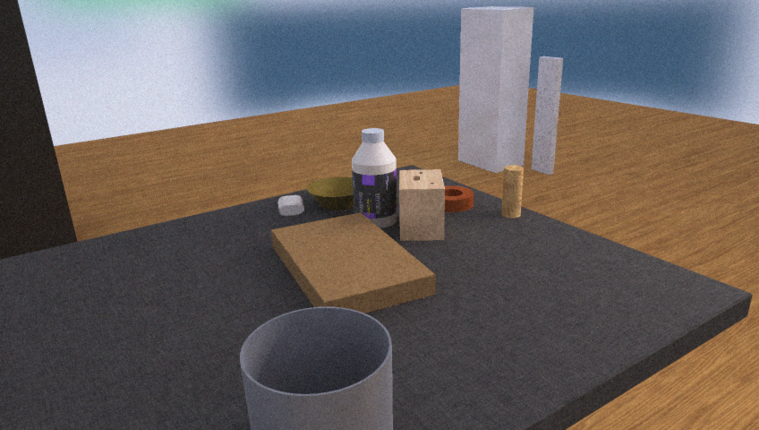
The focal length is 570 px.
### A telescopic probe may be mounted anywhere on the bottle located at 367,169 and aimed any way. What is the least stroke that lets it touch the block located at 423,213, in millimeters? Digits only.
4

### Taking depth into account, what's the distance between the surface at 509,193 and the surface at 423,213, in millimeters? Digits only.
141

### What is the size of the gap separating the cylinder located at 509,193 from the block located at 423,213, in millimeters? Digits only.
88

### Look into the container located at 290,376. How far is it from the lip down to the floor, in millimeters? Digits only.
82

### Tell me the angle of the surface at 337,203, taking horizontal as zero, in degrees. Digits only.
53

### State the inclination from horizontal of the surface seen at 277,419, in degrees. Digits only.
89

